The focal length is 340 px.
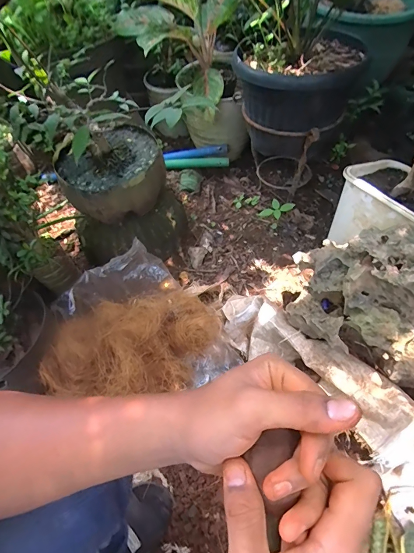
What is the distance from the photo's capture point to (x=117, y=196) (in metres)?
0.708

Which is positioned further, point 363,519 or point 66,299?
point 66,299

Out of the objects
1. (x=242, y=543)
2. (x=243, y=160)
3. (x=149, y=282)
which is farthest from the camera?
(x=243, y=160)

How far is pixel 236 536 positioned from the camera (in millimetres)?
186

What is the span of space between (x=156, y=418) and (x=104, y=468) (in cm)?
5.8

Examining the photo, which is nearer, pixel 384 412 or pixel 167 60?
pixel 384 412

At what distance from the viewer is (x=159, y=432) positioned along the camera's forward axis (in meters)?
0.228

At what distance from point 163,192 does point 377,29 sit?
69.0 centimetres

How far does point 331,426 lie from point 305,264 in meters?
0.592

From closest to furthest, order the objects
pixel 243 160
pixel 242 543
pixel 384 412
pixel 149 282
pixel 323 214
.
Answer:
1. pixel 242 543
2. pixel 384 412
3. pixel 149 282
4. pixel 323 214
5. pixel 243 160

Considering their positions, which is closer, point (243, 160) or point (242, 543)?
point (242, 543)

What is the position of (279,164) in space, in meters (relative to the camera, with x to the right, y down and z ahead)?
(0.257, -0.393, 1.184)

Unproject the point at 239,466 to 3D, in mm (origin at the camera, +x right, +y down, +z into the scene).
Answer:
(20, 116, 206)

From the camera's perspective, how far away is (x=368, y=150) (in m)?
1.067

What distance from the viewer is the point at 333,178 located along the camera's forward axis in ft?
3.587

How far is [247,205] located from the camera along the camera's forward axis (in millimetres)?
1052

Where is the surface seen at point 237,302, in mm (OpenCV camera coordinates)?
(73, 63, 807)

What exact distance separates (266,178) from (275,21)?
49.7 centimetres

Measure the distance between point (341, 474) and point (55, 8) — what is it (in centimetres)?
116.3

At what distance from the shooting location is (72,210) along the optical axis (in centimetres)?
110.2

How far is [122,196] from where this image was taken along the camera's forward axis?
2.333ft

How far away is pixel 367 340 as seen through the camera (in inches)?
23.98

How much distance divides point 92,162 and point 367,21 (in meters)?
0.780
